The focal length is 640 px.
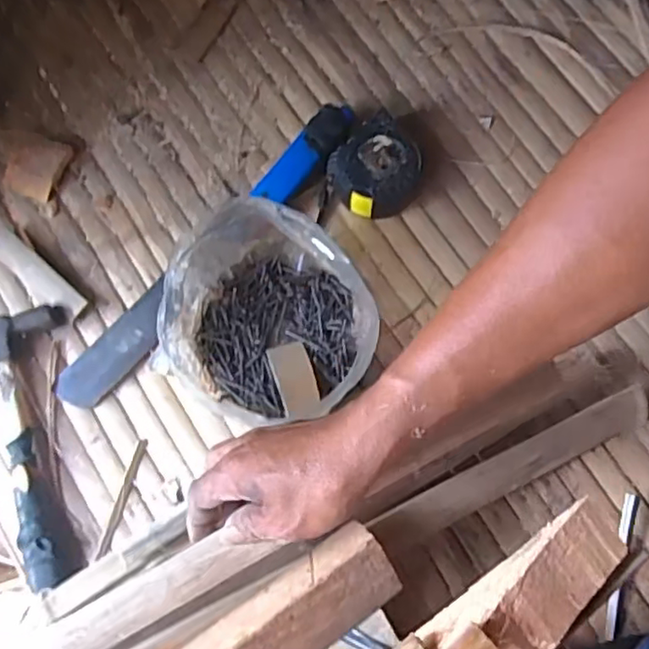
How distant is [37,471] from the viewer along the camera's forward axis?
53.7 cm

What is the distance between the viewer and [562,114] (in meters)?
0.630

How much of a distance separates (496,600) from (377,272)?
0.317 metres

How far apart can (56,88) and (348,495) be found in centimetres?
53.7

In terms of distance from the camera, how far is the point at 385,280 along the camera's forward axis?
587mm

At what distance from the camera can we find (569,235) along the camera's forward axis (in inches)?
11.46

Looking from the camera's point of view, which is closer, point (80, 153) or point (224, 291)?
point (224, 291)

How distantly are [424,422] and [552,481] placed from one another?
0.258 meters

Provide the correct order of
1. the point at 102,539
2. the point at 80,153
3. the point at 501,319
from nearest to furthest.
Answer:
the point at 501,319, the point at 102,539, the point at 80,153

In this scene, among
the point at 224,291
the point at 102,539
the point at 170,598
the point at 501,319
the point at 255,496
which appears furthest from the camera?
the point at 224,291

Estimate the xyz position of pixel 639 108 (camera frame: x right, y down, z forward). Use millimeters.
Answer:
(134, -92, 278)

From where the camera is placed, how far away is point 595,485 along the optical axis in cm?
52.9

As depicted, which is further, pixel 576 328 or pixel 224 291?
pixel 224 291

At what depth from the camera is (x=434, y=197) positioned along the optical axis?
1.985ft

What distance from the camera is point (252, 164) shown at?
0.625m

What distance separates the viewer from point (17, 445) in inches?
21.12

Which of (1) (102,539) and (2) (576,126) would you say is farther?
(2) (576,126)

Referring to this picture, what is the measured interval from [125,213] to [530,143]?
39.3 cm

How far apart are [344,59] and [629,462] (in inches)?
18.41

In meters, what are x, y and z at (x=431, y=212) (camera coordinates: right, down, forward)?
(0.100, -0.104, 0.603)

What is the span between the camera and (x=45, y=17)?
679 mm

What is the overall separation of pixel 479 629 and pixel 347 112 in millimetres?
460

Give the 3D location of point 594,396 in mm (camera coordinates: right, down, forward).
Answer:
(236, 63, 554)
